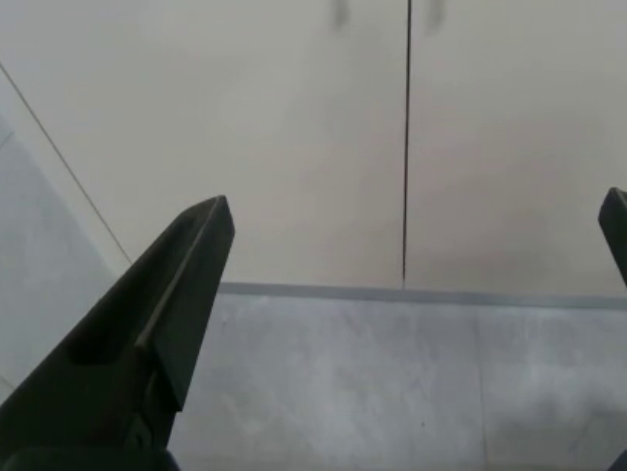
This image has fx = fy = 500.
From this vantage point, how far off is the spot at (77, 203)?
Approximately 0.639 meters.

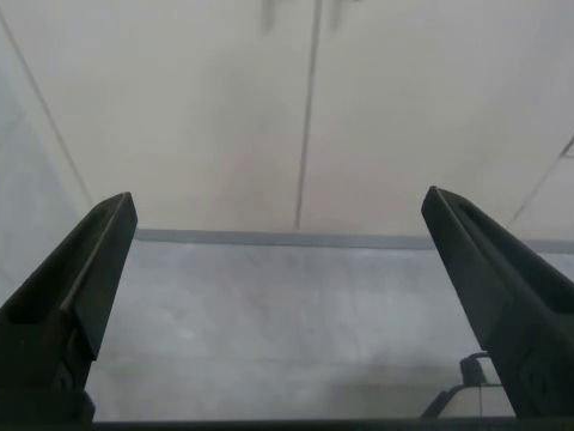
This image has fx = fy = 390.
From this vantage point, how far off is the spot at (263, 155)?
Approximately 0.622 meters.

